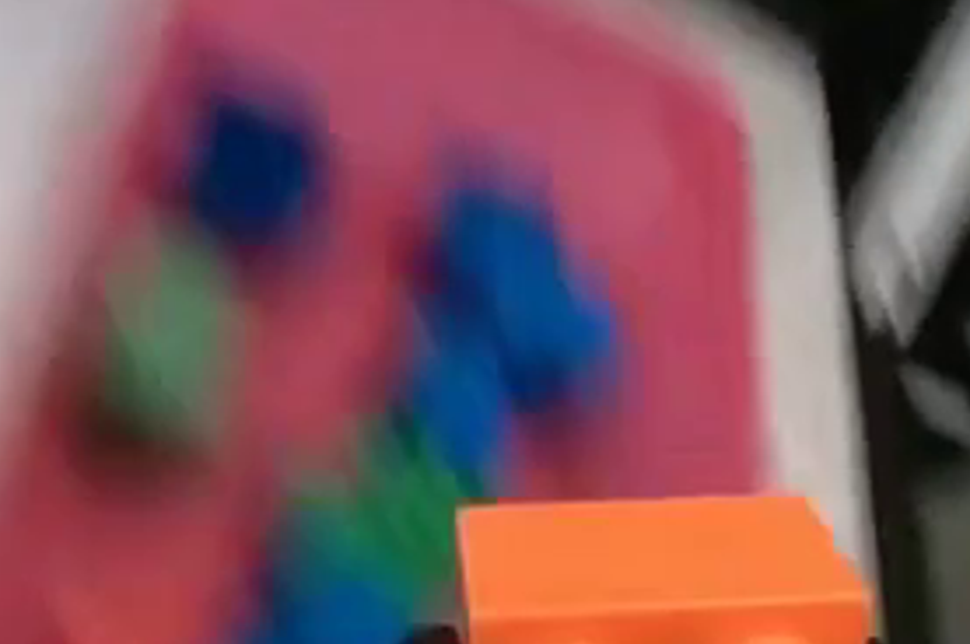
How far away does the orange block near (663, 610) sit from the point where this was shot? 8.7 cm
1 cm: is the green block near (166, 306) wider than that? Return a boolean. True
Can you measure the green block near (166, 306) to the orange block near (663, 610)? 13.8 cm
